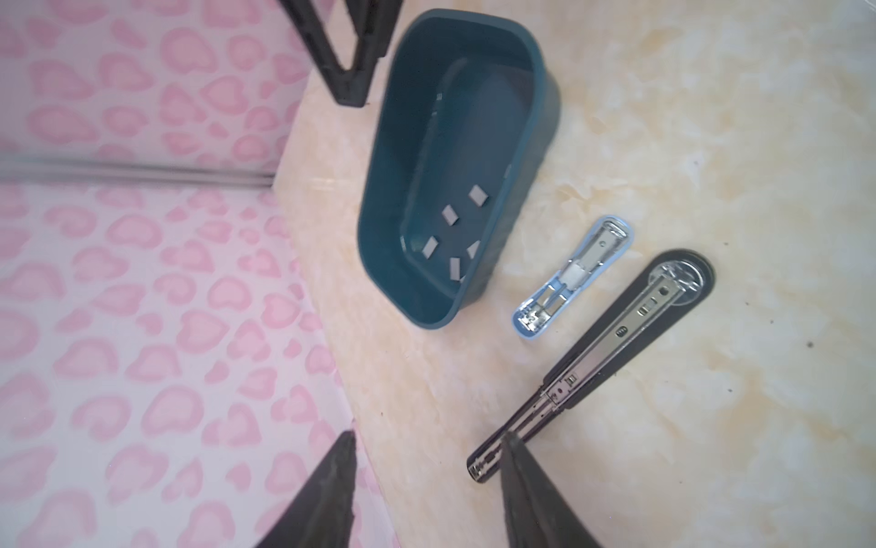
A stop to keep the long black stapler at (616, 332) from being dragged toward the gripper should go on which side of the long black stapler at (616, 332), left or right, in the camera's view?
left
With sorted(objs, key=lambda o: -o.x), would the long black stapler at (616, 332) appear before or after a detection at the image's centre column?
before
